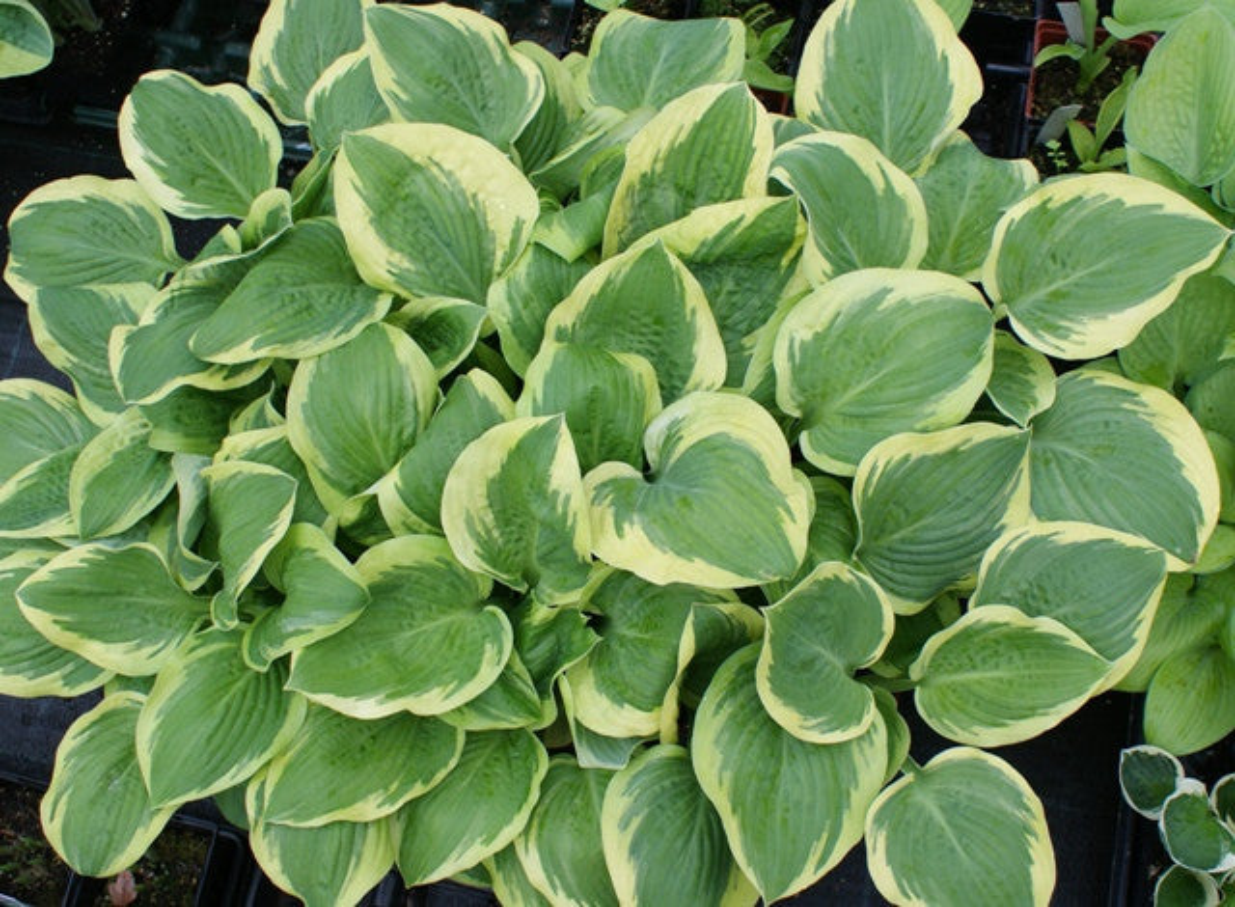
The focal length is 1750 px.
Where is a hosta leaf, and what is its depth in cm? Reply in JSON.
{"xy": [780, 784], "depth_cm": 111.0}
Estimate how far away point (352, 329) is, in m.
1.182
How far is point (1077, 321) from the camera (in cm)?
115.5
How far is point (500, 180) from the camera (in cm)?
118.2
